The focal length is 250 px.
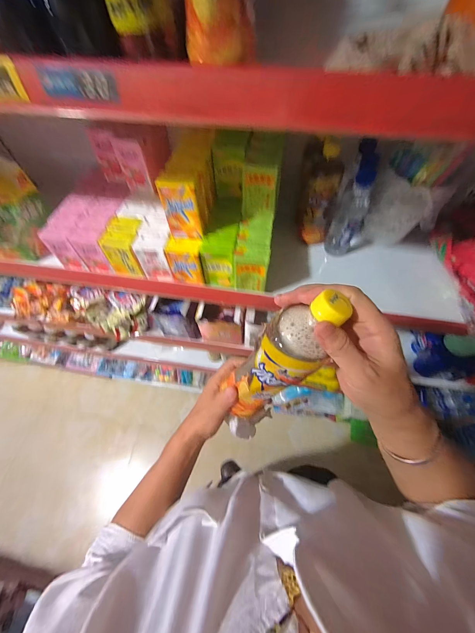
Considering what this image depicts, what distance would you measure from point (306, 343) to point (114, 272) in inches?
19.08

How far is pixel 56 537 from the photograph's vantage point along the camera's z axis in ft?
3.662

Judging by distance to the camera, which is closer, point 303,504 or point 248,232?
point 303,504

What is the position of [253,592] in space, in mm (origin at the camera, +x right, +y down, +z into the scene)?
(12, 206, 186)

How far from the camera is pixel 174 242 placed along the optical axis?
484 mm

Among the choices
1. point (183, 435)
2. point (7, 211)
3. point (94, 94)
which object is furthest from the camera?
point (7, 211)

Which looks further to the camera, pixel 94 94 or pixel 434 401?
pixel 434 401

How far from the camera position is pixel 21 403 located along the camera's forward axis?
1350 millimetres

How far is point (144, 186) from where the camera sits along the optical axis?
0.548 metres

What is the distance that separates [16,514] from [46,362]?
27.16 inches

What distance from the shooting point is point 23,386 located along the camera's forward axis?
1381mm

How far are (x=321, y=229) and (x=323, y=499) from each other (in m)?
0.508

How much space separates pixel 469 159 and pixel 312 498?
21.68 inches

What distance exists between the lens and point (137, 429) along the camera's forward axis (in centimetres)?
130.1

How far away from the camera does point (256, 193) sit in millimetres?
472

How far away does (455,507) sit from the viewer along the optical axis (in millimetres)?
251

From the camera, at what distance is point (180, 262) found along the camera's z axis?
1.604 ft

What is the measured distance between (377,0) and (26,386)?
74.77 inches

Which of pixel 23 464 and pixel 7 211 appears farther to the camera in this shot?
pixel 23 464

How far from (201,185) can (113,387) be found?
1.248m

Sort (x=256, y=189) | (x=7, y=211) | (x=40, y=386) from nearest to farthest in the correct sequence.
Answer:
(x=256, y=189), (x=7, y=211), (x=40, y=386)

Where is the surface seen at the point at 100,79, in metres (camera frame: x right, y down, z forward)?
(-0.132, -0.229, 0.241)

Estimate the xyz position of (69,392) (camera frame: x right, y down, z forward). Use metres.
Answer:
(-0.908, 0.408, 1.350)
